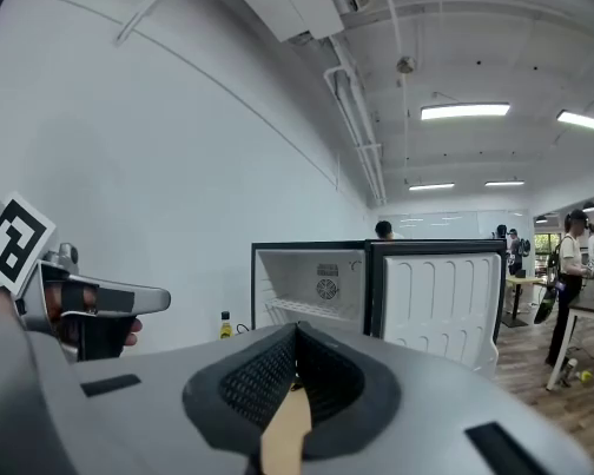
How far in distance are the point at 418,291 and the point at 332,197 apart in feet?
6.562

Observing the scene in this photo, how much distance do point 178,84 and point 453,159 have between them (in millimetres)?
4878

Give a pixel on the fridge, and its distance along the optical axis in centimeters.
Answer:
(312, 278), 70.3 centimeters

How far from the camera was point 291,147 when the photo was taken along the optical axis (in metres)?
1.392

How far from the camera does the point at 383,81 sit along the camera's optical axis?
180.5cm

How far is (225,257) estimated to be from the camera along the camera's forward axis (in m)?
0.846

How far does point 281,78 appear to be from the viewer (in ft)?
4.038

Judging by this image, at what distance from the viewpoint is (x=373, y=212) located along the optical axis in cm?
474.2

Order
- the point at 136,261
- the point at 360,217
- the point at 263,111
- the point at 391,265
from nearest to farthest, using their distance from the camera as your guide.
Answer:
the point at 391,265 → the point at 136,261 → the point at 263,111 → the point at 360,217

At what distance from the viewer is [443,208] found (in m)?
3.716

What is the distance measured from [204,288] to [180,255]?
18.7 centimetres

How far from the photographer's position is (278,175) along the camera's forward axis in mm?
1234

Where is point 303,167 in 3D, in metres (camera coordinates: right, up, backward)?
(0.058, 0.637, -1.561)

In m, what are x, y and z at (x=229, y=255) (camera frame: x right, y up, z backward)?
(-0.342, -0.090, -0.868)

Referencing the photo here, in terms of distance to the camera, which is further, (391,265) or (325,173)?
(325,173)

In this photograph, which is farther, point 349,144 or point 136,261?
point 349,144

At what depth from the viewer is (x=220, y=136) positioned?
2.631 feet

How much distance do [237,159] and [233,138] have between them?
0.399 feet
